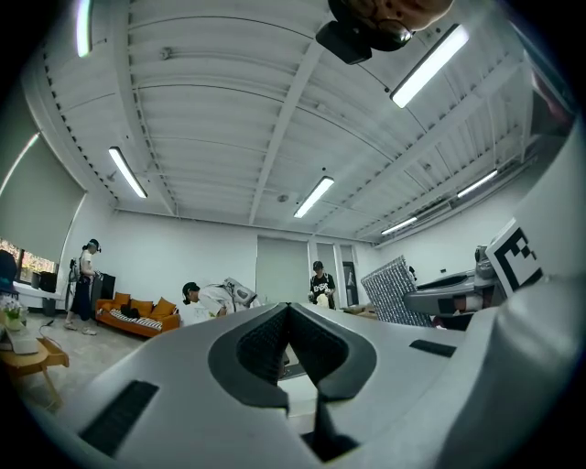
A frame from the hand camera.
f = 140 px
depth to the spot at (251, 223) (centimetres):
303
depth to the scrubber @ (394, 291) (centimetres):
17
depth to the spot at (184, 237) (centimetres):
263
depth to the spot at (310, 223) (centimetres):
365
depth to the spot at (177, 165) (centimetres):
161
